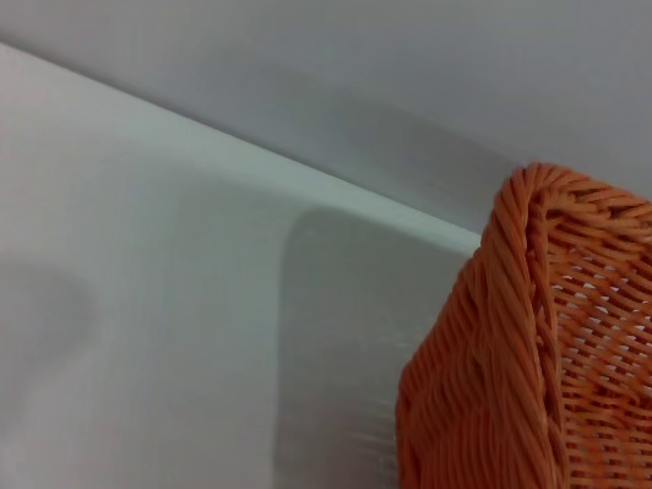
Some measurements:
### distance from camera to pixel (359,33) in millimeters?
292 mm

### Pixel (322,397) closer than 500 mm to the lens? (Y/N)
Y

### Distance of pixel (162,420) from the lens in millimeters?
248 mm

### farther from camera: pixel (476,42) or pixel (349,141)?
pixel (349,141)

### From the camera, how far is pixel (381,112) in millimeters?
326 mm

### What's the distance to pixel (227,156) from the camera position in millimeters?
325 mm

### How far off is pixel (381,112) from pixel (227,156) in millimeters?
70 mm

